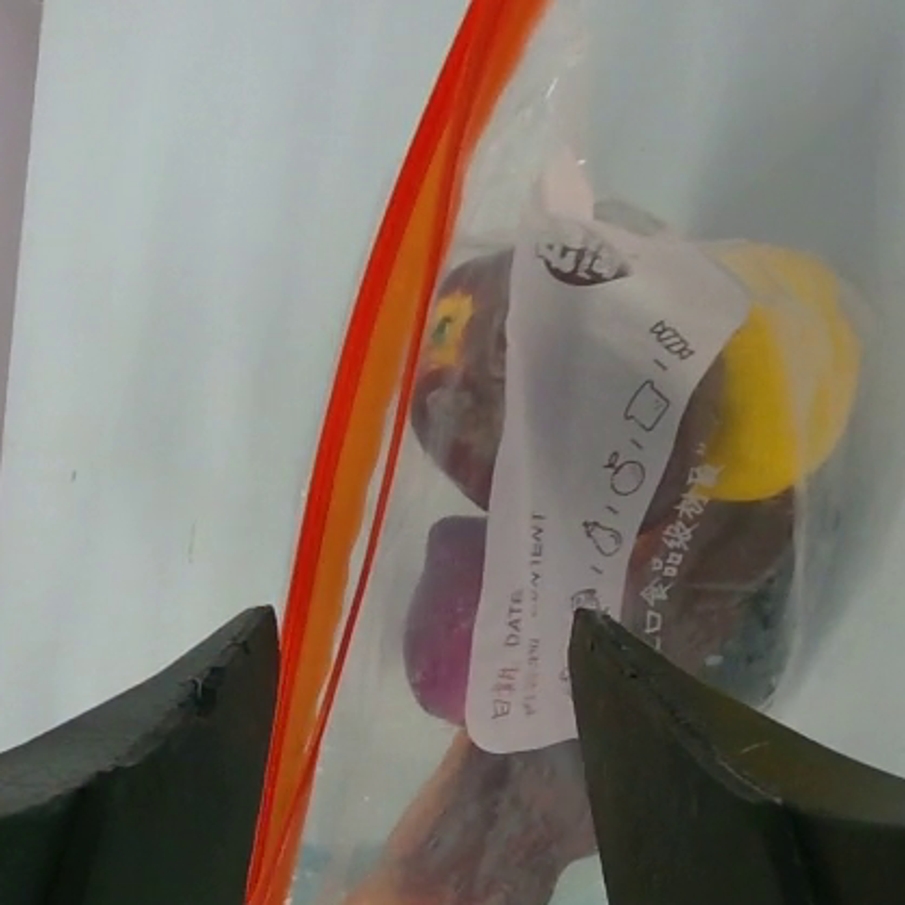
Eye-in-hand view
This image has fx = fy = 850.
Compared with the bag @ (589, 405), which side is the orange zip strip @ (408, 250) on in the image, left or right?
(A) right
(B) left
B
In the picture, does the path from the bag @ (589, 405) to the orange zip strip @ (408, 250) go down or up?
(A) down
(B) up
B
